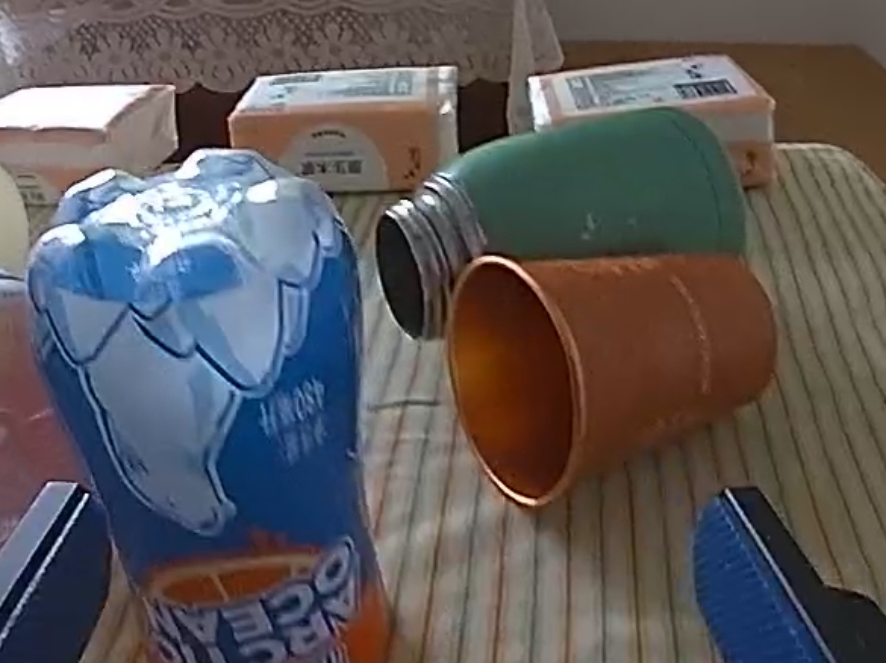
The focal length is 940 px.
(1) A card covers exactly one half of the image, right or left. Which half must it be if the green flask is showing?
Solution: Left.
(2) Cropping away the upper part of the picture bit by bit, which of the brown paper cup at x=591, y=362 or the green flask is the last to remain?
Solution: The brown paper cup.
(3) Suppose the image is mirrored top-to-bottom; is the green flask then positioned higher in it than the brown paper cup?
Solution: No.
